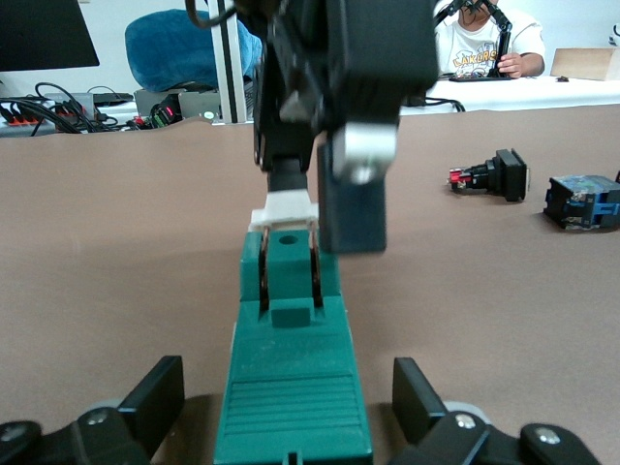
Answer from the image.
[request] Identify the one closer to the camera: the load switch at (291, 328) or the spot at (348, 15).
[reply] spot at (348, 15)
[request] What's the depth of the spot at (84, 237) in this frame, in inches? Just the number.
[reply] 11
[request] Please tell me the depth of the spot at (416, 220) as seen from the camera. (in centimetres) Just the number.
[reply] 29
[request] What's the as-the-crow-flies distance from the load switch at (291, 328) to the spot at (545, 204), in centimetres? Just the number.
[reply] 27
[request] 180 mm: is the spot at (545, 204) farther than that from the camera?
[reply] Yes
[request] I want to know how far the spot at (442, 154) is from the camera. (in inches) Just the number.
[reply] 18
